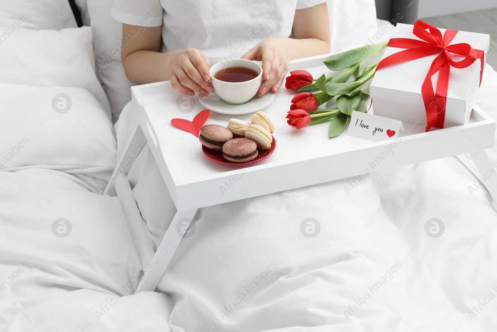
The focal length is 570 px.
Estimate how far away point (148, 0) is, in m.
1.320
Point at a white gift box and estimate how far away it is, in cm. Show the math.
Position in the image: (412, 76)
Edge pixels: (371, 97), (485, 59)
Apparent size = sqrt((485 - 371)^2 + (97 - 59)^2) = 120 px
True size: about 22.3 cm
Distance = focal length * true size / apparent size = 570 * 22.3 / 120 = 105.9 cm
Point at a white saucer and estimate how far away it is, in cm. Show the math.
Position in the image: (235, 109)
Edge pixels: (200, 103), (272, 101)
Apparent size = sqrt((272 - 200)^2 + (103 - 101)^2) = 72 px
True size: about 14.4 cm
Distance = focal length * true size / apparent size = 570 * 14.4 / 72 = 114.0 cm
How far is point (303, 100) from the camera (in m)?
1.120
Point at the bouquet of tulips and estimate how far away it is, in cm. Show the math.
Position in the image: (332, 89)
Edge pixels: (289, 124), (387, 43)
Apparent size = sqrt((387 - 289)^2 + (124 - 43)^2) = 127 px
True size: about 25.5 cm
Distance = focal length * true size / apparent size = 570 * 25.5 / 127 = 114.4 cm
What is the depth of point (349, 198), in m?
1.085
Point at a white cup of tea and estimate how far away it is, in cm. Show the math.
Position in the image: (236, 79)
Edge pixels: (211, 81), (262, 78)
Apparent size = sqrt((262 - 211)^2 + (81 - 78)^2) = 51 px
True size: about 10.3 cm
Distance = focal length * true size / apparent size = 570 * 10.3 / 51 = 115.1 cm
